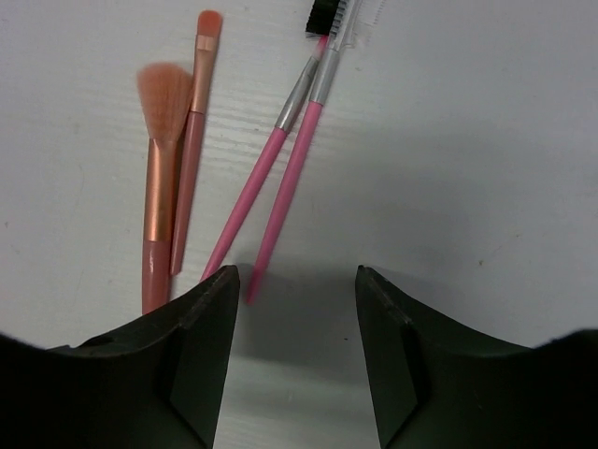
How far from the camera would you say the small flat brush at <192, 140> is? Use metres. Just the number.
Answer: 0.14
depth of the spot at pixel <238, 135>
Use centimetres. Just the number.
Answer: 15
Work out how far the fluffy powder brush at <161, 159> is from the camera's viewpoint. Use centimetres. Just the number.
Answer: 14
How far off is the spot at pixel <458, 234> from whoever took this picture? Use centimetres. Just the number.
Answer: 15
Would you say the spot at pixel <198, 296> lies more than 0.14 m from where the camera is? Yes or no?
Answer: no
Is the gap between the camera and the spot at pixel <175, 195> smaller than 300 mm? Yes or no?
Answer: yes
